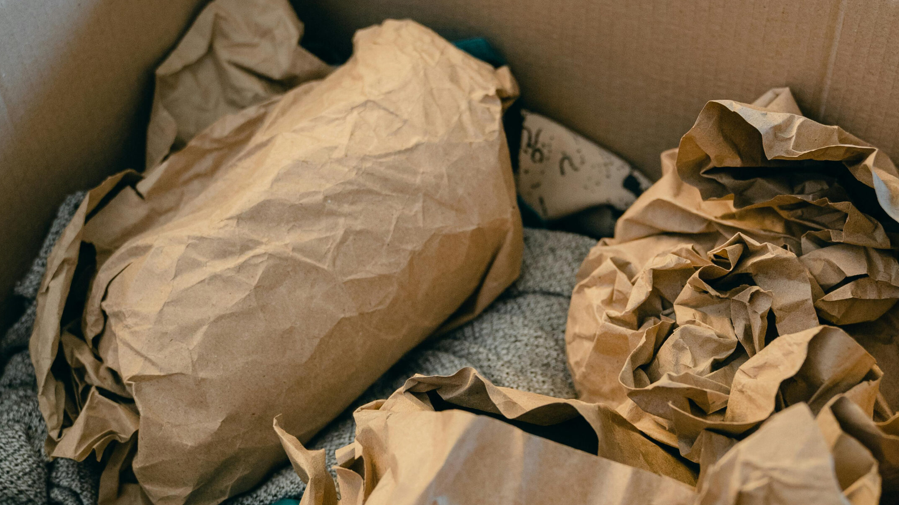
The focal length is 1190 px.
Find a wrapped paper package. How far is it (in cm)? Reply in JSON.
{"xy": [270, 265], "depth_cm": 50.2}
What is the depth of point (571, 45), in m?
0.608
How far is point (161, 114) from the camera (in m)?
0.613
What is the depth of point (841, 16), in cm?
51.3
